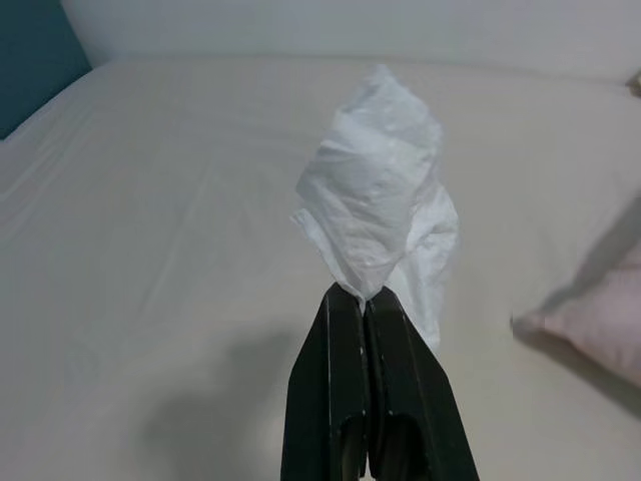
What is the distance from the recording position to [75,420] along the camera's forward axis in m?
0.338

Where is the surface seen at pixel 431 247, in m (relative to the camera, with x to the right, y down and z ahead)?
(0.033, 0.002, 0.121)

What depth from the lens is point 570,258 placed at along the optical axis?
1.349 feet

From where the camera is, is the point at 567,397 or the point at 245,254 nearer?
the point at 567,397

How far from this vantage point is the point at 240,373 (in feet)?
1.144

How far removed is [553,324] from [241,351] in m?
0.257

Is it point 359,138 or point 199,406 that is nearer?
point 359,138

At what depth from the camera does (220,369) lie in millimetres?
354

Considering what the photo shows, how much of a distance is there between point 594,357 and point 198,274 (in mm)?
360

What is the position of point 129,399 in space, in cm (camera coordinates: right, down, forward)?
(-16.2, 13.5, 34.4)

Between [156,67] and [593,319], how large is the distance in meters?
0.846

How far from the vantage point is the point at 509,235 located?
438 millimetres

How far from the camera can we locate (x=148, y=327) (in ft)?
1.286

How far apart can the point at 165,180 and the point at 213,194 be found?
83 mm

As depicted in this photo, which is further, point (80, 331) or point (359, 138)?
point (80, 331)

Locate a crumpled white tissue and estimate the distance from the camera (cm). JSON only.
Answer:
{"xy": [381, 195], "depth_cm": 9.5}

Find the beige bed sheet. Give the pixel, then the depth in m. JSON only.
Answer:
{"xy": [150, 231], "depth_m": 0.486}

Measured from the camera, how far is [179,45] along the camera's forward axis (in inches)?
32.88

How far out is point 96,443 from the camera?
0.323m
